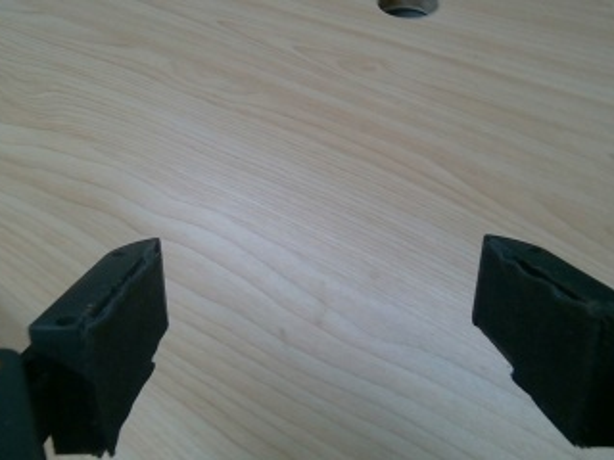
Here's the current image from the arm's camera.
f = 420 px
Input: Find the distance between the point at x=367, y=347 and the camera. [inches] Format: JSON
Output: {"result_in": 7.3}
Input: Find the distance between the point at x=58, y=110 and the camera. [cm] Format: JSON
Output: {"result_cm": 27.9}
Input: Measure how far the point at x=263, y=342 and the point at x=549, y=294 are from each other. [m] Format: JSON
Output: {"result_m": 0.134}
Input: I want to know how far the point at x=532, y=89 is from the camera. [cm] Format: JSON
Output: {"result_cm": 28.1}
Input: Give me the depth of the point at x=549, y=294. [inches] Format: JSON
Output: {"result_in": 2.9}
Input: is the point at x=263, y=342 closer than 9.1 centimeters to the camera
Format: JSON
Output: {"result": false}
